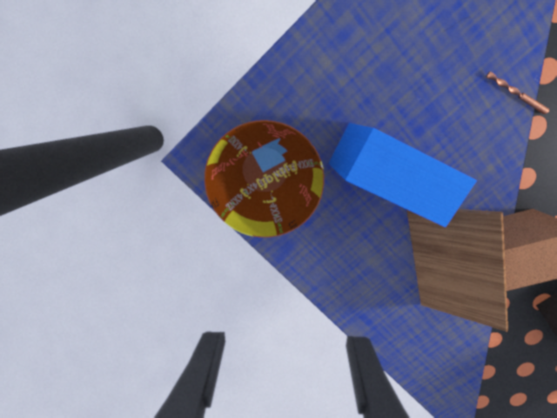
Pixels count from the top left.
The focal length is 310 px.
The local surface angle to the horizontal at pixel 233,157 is 51 degrees.
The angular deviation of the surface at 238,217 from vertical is 21 degrees.
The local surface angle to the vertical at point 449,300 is 40 degrees.
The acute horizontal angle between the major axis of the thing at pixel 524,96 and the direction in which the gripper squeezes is 26 degrees.
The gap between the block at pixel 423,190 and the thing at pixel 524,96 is 3.6 in.
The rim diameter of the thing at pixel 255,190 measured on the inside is 4.0 in.
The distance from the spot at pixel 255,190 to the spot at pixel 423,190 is 6.2 in.
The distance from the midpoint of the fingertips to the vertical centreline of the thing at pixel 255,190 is 0.3 in.
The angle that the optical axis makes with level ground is 72 degrees.
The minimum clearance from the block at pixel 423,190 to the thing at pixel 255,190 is 0.6 in.
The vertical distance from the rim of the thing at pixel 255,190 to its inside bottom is 2.1 in.
